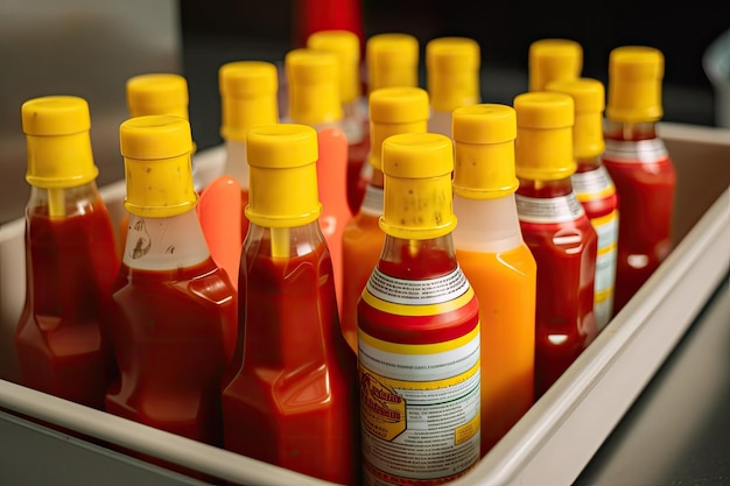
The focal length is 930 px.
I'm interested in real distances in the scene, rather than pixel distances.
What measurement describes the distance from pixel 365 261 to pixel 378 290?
0.10m

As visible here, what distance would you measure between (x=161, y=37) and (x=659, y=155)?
50 centimetres

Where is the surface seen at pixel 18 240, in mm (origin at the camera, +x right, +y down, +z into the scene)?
(-252, -2, 673)

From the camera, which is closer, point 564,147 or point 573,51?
point 564,147

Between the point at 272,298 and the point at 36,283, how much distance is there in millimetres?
181

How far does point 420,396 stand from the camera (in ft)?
1.52

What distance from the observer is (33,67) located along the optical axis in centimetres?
80

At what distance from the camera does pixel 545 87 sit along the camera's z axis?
718mm

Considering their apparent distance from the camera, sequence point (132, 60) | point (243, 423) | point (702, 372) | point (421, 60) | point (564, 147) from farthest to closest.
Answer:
point (421, 60)
point (132, 60)
point (702, 372)
point (564, 147)
point (243, 423)

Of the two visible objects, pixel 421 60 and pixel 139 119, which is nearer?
pixel 139 119

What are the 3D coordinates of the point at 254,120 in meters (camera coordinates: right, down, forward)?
(-0.08, -0.09, 0.65)

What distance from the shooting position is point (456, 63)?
73 cm

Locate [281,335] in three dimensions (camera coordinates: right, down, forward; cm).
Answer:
(-4, 5, 47)

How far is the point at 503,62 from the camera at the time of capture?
1.89m

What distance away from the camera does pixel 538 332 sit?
1.92 feet

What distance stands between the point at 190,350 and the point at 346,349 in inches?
3.4

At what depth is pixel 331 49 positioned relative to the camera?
2.74 feet

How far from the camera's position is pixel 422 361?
458 mm

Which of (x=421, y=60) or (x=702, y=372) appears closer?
(x=702, y=372)

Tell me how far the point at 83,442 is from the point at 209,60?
65.1 inches

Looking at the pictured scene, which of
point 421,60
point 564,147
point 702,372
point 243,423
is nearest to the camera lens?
point 243,423

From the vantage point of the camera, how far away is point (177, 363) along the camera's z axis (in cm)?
51

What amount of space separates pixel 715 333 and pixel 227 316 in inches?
17.1
